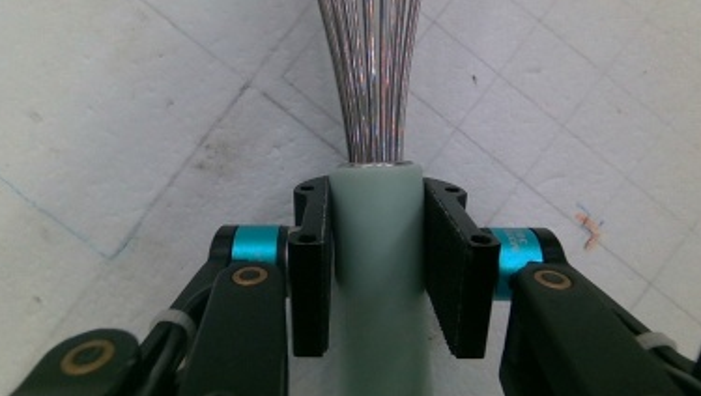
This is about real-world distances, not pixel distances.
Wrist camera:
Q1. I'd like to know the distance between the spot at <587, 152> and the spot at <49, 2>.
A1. Roughly 15.9 cm.

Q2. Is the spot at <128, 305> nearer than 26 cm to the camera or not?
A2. Yes.

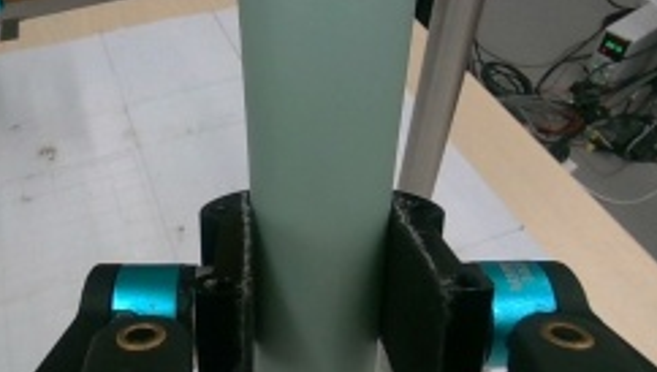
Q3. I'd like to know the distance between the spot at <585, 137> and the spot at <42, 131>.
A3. Roughly 132.3 cm.

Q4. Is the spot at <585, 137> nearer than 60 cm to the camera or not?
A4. No.

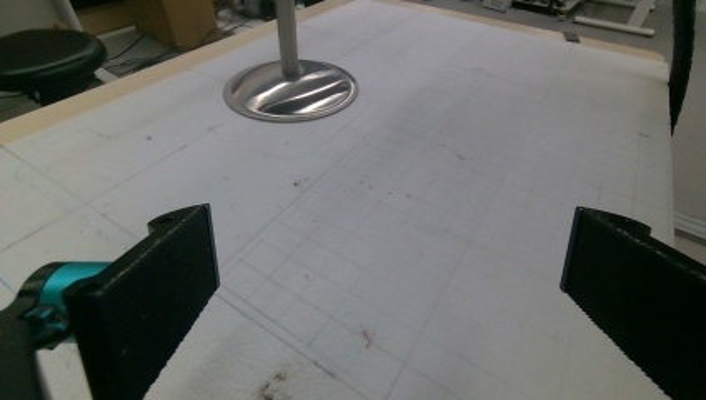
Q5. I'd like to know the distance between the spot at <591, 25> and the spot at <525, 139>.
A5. Roughly 266.5 cm.

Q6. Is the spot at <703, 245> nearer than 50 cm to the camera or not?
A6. No.

